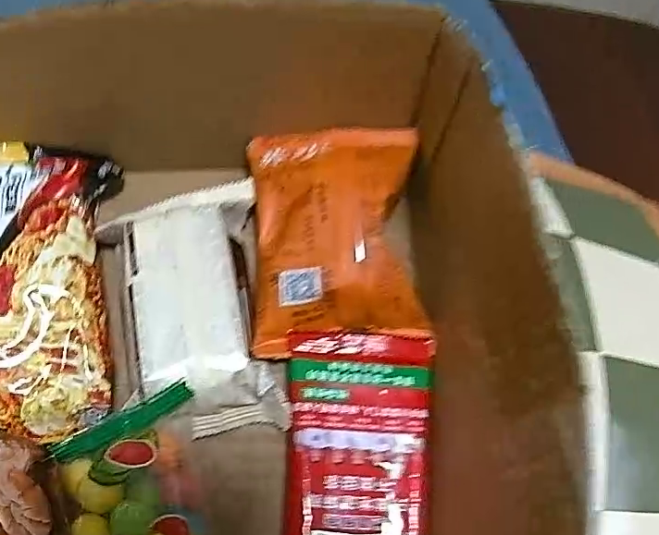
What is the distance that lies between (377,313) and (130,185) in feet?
0.48

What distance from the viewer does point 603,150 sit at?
1.42 meters

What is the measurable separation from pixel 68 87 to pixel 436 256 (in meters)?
0.18

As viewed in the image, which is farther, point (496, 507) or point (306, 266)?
point (306, 266)

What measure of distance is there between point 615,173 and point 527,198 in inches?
55.88

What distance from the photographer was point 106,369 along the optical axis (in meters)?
0.22

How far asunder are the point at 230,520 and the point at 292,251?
0.376 ft

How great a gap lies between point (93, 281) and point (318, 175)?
4.32 inches

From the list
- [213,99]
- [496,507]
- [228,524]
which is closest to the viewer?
[496,507]

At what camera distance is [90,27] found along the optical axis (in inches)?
8.35

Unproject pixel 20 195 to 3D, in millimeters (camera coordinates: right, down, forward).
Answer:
(-137, -39, 235)

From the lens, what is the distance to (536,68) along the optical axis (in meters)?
1.55

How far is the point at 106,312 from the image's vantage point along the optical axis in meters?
0.24

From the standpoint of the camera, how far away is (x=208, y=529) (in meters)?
0.21

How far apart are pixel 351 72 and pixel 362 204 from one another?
0.06m

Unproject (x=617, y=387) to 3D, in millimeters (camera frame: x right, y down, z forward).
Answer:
(148, 49, 257)

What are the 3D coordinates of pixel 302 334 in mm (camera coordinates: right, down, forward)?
(-11, 28, 238)

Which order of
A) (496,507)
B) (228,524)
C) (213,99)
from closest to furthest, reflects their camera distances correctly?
1. (496,507)
2. (228,524)
3. (213,99)

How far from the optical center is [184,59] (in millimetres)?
235

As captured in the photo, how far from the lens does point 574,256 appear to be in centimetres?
30.1

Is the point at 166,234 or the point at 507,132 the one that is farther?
the point at 166,234

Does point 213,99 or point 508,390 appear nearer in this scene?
point 508,390

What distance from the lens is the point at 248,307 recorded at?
24.2 cm
